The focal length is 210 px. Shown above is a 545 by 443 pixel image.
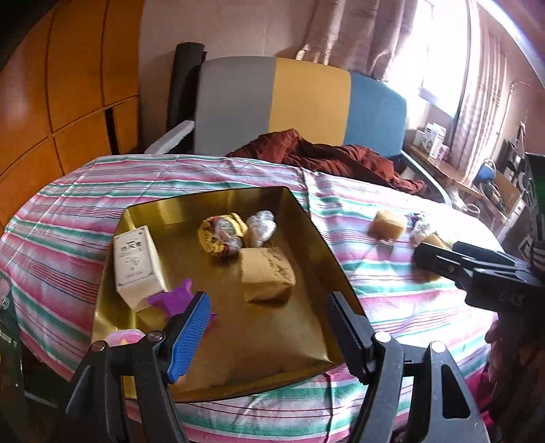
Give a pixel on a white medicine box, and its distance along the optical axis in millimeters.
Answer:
(136,266), 200 millimeters

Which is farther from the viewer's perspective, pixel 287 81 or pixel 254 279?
pixel 287 81

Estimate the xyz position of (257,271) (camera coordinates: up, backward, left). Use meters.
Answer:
(-0.037, -0.234, 0.012)

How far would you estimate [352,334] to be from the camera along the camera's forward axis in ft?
0.264

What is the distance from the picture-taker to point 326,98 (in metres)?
0.815

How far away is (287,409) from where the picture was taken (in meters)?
0.155

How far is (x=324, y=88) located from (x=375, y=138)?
366 mm

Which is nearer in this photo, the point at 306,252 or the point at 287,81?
the point at 306,252

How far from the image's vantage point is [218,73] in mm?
766

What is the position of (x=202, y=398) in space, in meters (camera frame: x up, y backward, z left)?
(-0.157, -0.154, 0.064)

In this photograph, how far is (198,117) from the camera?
0.878 m

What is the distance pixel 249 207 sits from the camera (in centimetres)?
34.7

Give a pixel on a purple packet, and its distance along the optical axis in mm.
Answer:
(174, 300), 196 mm

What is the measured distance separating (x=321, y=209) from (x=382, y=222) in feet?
0.408

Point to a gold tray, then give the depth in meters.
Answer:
(317, 239), 0.268 meters

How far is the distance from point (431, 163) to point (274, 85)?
95.5 cm

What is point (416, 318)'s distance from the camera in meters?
0.234

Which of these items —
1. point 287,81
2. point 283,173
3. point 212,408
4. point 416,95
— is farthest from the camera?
point 416,95

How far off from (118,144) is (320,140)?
3.577 ft

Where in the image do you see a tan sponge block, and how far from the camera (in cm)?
(266,278), 22.7 cm

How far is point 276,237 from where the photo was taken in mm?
327
